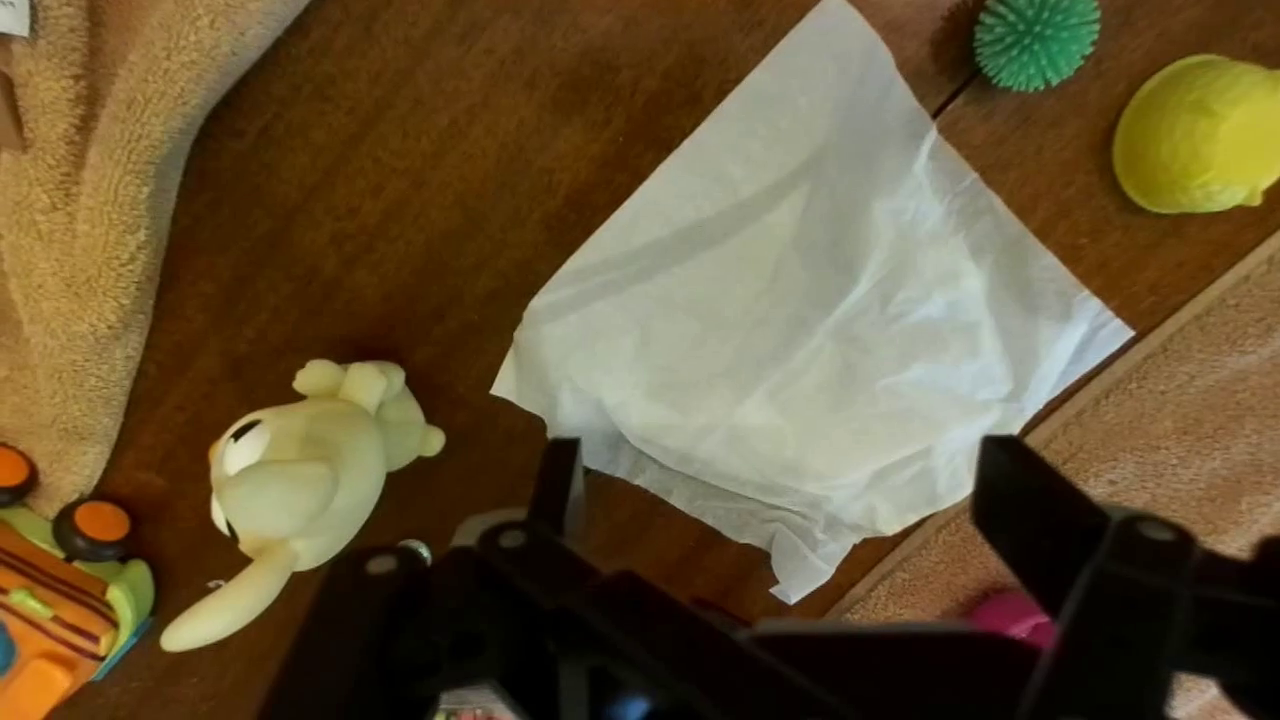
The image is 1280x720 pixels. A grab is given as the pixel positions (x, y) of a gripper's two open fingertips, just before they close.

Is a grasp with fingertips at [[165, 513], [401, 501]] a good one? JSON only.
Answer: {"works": true}

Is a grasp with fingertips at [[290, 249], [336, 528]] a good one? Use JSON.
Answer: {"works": false, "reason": "slips"}

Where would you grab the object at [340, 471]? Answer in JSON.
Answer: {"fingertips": [[242, 381], [296, 642]]}

